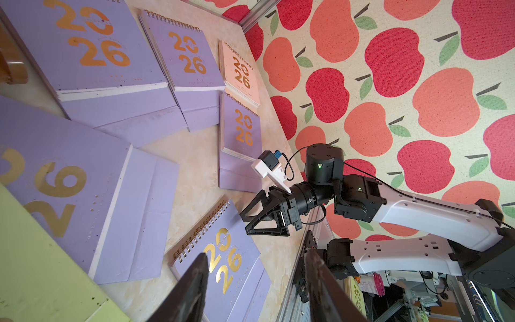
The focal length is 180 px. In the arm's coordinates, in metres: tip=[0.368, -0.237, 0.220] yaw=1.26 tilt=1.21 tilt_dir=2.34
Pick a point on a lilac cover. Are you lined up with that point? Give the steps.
Lilac cover: pixel (90, 76)
Spot straight below the gripper: (118, 261)
Gap right in the image ≈ -0.096 m
Gap up in the image ≈ 0.191 m
Image right, in the arm's axes = (cos(yaw), sin(yaw)) = (cos(1.26), sin(1.26)) = (0.306, 0.952)
Image up, in the arm's axes = (-sin(yaw), cos(yaw)) = (-0.952, 0.306)
Move = gap right * image right + gap up * image up = -0.096 * (0.306, 0.952) + 0.191 * (-0.952, 0.306) = (-0.211, -0.033) m
Goal = tip + move = (0.368, -0.237) + (-0.211, -0.033) = (0.157, -0.270) m
Length of the move = sqrt((-0.211)^2 + (-0.033)^2) = 0.214 m
Lined up (within 0.02 m)? 0.214 >= 0.02, so no
